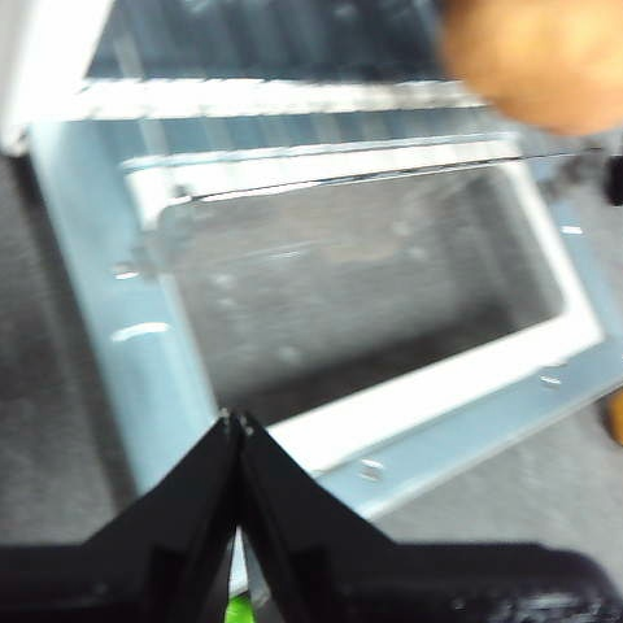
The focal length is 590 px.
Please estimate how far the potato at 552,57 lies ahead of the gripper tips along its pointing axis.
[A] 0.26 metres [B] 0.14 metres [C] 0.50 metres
[B]
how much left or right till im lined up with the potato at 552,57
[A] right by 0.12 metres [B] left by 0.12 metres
[A]
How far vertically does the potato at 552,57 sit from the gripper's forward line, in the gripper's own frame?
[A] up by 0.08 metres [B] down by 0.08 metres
[A]
